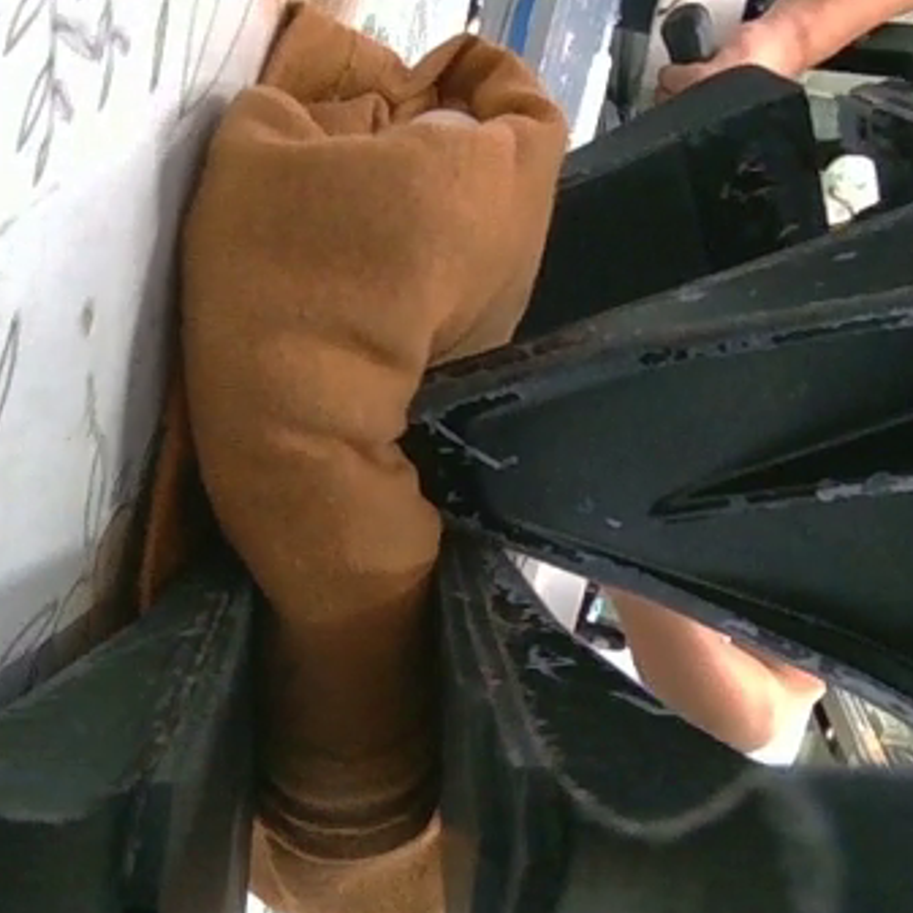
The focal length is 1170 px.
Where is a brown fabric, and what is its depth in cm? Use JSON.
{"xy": [368, 216], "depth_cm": 11.2}
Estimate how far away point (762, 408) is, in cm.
12.9
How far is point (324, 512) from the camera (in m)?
0.117
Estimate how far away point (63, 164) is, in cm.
8.8
